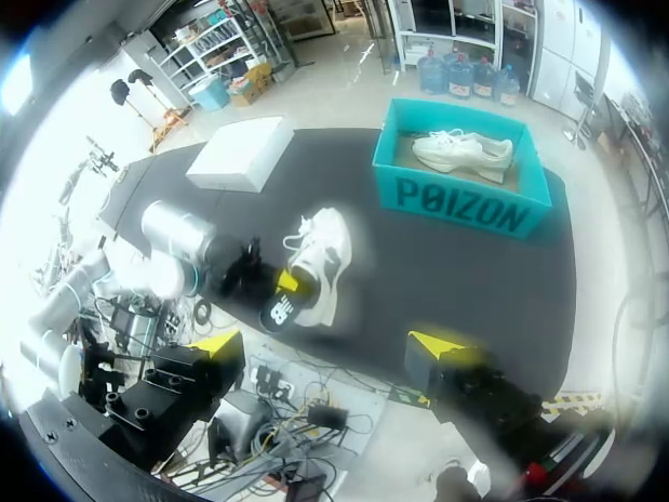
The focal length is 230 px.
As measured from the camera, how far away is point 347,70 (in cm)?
234.1

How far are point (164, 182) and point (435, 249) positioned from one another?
1377 millimetres

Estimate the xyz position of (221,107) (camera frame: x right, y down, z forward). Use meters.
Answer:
(-1.870, -2.402, 2.913)

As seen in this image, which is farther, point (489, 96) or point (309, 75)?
point (309, 75)

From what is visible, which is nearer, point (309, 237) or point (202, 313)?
point (309, 237)

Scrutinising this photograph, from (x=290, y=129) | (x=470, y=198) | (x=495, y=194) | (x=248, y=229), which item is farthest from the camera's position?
(x=290, y=129)

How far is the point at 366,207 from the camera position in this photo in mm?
585

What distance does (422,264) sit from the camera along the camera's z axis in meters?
0.493

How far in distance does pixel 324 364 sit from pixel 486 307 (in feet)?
2.952

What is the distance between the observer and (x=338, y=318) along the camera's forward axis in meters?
0.498

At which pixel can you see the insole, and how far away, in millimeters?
[282, 311], 387 millimeters

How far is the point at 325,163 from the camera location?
683mm

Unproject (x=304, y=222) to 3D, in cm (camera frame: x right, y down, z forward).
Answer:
(-7.1, -6.7, 53.1)

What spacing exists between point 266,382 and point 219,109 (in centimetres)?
392.6

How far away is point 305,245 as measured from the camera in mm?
488

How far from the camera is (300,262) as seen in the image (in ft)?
1.439

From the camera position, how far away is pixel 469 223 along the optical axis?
1.577ft

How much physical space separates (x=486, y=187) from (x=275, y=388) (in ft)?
4.112
